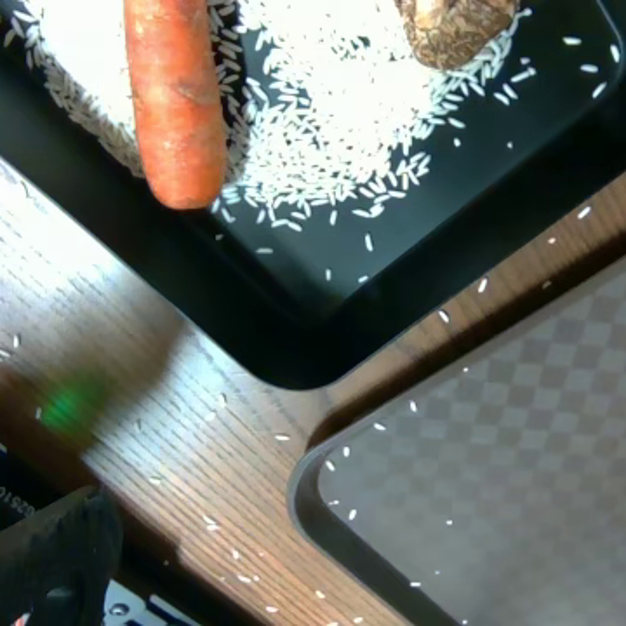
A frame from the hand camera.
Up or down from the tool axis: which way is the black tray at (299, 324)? down
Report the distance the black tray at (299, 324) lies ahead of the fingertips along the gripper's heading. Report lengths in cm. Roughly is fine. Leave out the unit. 14
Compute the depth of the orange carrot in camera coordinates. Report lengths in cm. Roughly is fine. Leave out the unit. 18
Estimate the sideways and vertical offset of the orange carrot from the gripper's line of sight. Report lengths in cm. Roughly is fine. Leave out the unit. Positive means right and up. (-7, +6)
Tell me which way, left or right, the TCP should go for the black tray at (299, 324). left
